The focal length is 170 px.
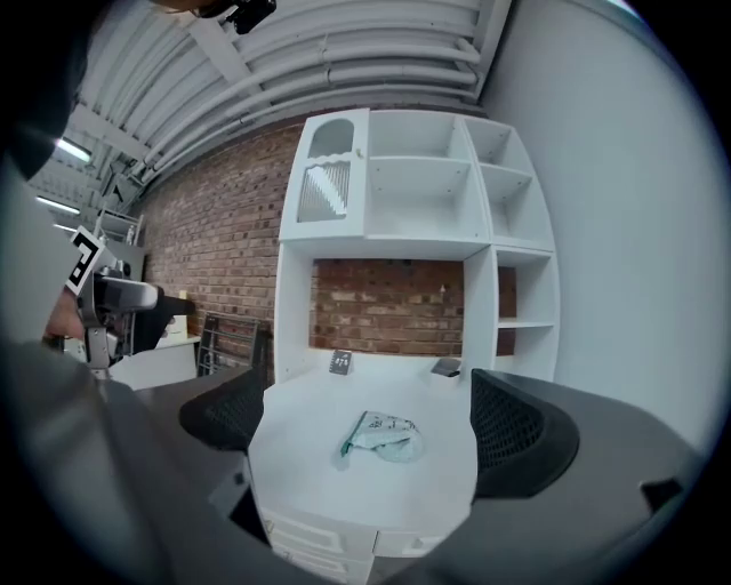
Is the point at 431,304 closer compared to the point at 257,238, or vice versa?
the point at 431,304

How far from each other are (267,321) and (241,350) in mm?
287

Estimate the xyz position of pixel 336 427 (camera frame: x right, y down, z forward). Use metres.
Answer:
(-0.071, 0.336, 0.348)

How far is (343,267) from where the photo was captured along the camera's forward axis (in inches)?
33.11

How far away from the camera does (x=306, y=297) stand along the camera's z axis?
749 millimetres

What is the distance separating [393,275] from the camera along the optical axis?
2.653 ft

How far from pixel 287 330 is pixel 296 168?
2.060 feet

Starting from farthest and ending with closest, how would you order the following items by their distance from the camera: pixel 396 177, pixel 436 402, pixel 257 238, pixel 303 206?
1. pixel 257 238
2. pixel 396 177
3. pixel 303 206
4. pixel 436 402

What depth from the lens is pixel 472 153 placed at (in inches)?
19.62

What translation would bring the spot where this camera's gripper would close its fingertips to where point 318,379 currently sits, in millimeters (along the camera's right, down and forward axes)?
(-174, 293, 494)

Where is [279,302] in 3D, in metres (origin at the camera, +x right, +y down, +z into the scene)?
(-0.295, 0.043, 0.551)

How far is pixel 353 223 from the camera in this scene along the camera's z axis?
0.51m

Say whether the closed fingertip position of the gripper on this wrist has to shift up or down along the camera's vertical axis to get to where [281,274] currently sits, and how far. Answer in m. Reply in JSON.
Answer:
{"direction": "up", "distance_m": 0.104}

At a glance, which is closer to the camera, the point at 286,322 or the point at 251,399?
the point at 251,399

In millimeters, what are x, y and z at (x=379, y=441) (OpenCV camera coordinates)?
(28, 295, 269)

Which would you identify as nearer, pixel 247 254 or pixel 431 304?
pixel 431 304

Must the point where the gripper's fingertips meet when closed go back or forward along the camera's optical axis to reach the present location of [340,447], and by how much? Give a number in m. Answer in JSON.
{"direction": "forward", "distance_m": 0.179}

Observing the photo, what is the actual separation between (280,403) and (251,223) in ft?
3.39

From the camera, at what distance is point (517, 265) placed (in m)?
0.60

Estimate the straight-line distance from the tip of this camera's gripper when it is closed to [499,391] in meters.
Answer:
0.08

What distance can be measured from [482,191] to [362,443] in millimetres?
797

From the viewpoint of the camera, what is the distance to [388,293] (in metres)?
0.81

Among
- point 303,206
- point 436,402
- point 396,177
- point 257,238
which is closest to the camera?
point 436,402

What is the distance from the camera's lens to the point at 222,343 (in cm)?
91.0

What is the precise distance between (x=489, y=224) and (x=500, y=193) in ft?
1.12

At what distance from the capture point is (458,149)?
1.887 ft

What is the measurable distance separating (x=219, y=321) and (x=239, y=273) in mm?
356
